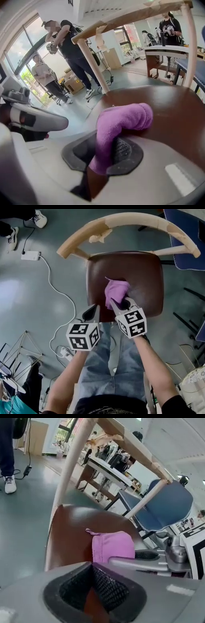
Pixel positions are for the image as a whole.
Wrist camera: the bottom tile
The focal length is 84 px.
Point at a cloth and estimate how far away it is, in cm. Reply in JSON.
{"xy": [111, 546], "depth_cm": 15.9}
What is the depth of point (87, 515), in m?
0.28
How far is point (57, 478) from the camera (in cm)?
114.3
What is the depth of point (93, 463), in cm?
87.7
